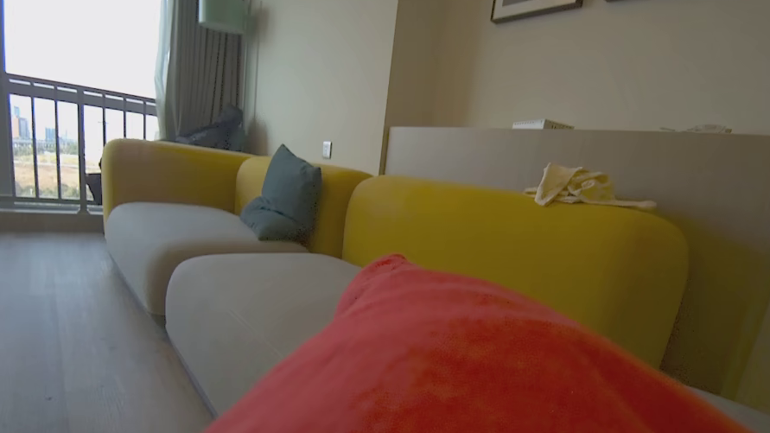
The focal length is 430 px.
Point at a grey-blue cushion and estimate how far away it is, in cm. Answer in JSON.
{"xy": [283, 195], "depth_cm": 163.7}
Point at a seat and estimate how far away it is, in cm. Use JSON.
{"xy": [249, 309], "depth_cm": 91.4}
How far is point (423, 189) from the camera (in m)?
1.294
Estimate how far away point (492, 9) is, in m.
1.724
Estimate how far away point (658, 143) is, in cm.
104.6
